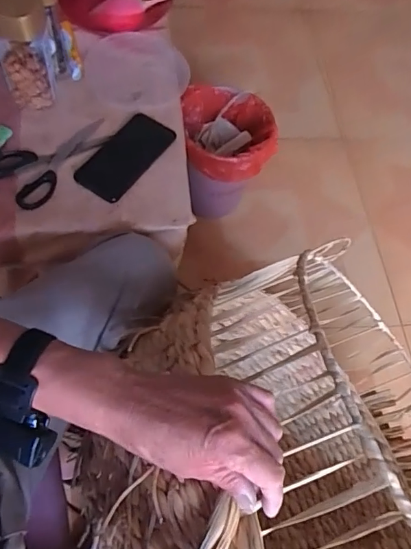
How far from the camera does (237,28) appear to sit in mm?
1514

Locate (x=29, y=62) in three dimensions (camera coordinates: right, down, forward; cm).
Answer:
(-25.7, -30.0, 65.5)

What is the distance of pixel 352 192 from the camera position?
128.9cm

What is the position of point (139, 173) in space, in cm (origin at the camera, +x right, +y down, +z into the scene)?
(-10.0, -14.4, 66.5)

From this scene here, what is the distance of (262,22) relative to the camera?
1.547 m

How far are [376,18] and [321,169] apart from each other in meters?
0.660

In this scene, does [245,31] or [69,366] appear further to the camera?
[245,31]

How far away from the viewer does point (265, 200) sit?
126.0 cm

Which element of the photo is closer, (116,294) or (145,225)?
(116,294)

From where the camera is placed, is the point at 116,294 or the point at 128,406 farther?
the point at 116,294

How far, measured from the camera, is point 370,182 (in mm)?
1306

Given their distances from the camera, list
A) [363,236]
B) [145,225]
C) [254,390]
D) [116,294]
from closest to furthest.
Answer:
[254,390] → [116,294] → [145,225] → [363,236]

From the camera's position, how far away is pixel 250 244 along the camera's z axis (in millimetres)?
1155

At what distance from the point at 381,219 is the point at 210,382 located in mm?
1037

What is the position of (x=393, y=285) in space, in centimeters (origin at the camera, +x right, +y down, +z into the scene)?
(47.0, 3.8, 117.4)

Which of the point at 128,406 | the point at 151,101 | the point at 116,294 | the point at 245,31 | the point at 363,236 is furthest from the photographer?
the point at 245,31

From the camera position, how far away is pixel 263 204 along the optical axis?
49.33 inches

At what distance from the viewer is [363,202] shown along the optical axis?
4.177 feet

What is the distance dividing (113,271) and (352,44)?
4.487ft

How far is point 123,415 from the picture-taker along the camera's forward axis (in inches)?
12.60

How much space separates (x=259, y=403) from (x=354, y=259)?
864mm

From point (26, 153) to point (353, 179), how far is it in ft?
3.099

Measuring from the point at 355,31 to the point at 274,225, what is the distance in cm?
80.8
